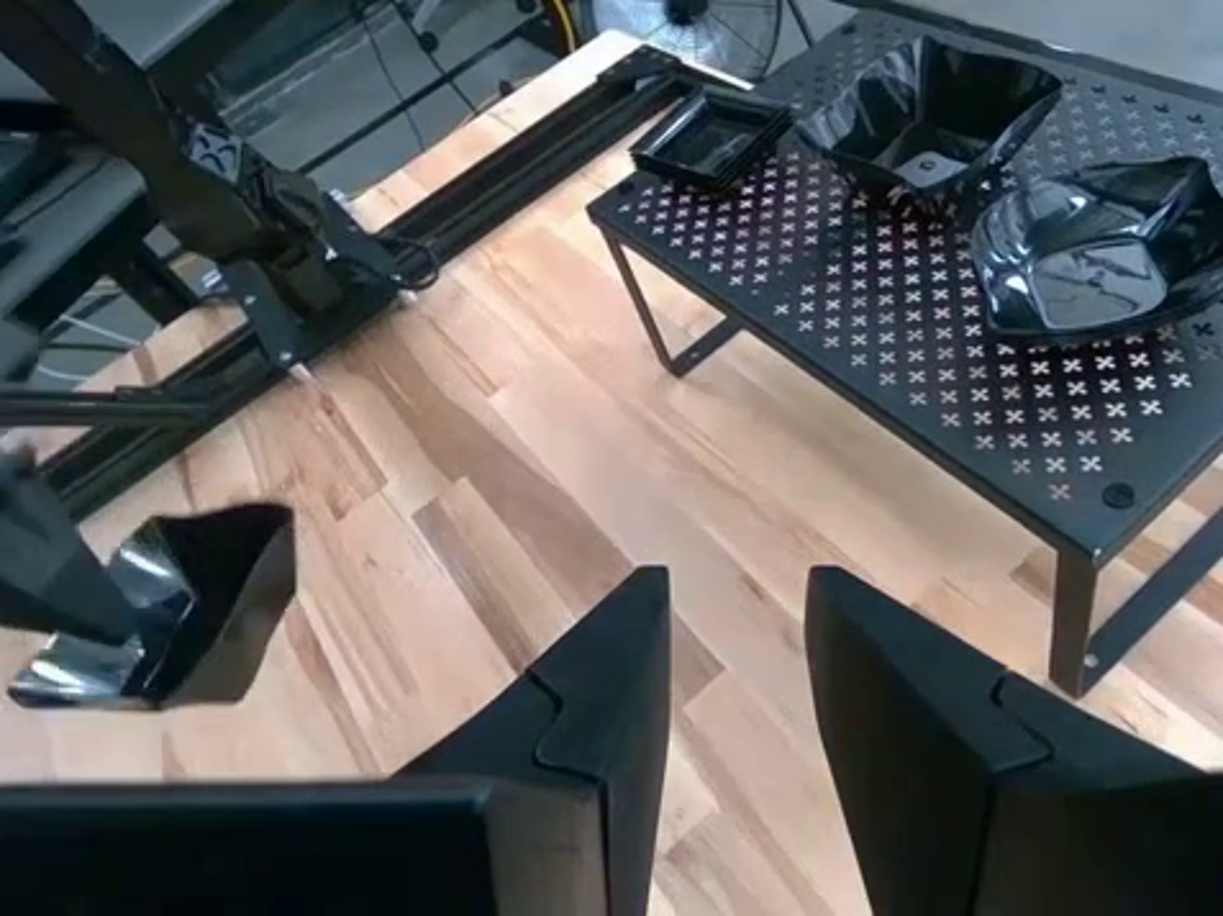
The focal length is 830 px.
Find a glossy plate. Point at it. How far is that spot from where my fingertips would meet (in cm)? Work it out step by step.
Where the fingertips would meet: at (751, 596), depth ≈ 10.9 cm
Glossy plate: at (942, 109), depth ≈ 40.1 cm
Forward = object depth − fingertip depth = 40.1 − 10.9 = 29.2 cm
Right of the fingertips ≈ 12.1 cm
Down from the fingertips ≈ -18.6 cm
Total distance = √(forward² + right² + down²) = √(29.2² + 12.1² + (-18.6)²) = 36.7 cm
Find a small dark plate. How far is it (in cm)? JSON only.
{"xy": [1111, 239], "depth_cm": 29.5}
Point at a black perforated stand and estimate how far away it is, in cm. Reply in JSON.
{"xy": [1078, 429], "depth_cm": 29.5}
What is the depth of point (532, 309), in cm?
64.5
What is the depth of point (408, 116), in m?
3.041
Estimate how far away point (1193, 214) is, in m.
0.301
